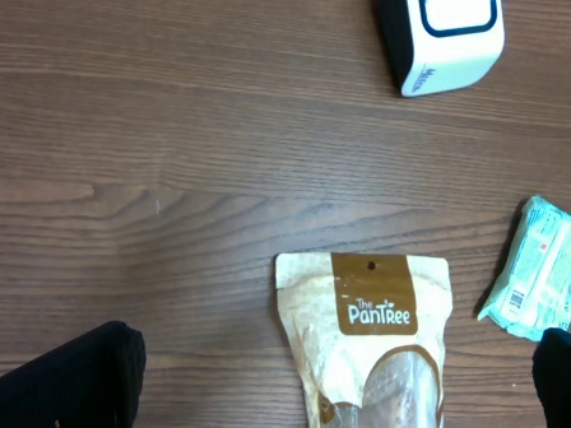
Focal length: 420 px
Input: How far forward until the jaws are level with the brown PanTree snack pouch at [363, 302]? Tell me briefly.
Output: 17.8 cm along the approach axis.
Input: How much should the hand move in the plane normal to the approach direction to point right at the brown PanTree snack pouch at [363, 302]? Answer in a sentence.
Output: Move the gripper 2.2 cm to the right and 13.6 cm down.
